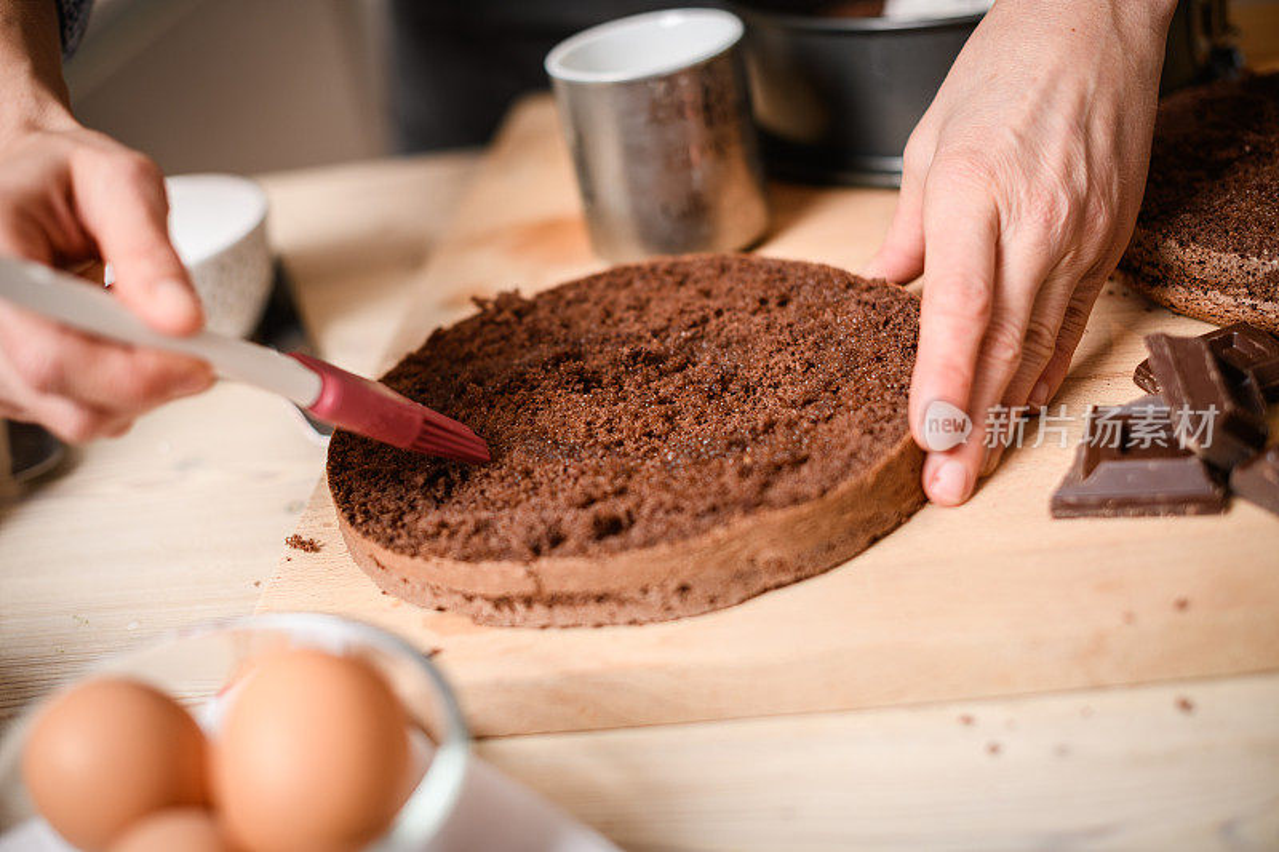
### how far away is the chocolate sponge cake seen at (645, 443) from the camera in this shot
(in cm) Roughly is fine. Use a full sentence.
Measured from the camera, the chocolate sponge cake seen at (645, 443) is 46 cm away.

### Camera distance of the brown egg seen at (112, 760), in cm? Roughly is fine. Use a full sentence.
The range from the camera to the brown egg seen at (112, 760) is 33 cm.

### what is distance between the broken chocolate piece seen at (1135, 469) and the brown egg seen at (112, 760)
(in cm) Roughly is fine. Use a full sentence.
Between the broken chocolate piece seen at (1135, 469) and the brown egg seen at (112, 760), the distance is 29 cm.

